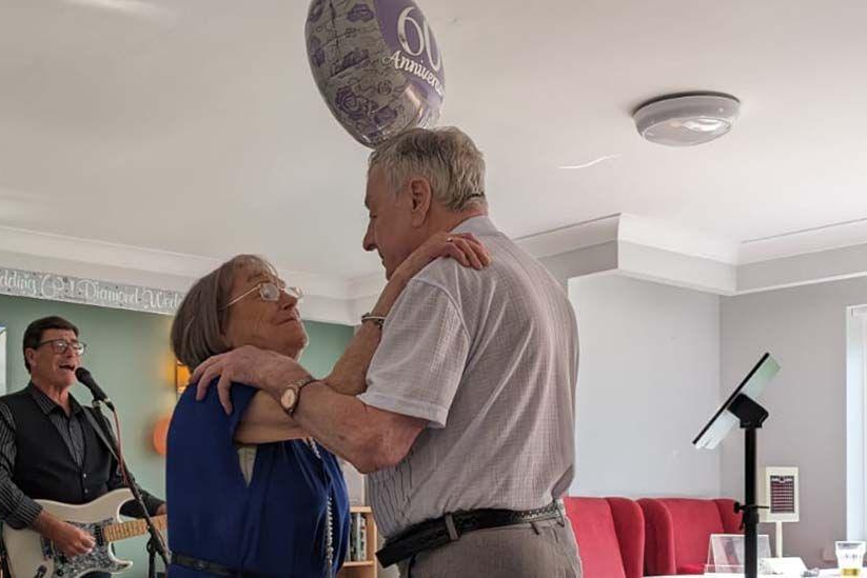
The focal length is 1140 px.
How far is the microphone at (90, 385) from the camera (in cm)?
366.4
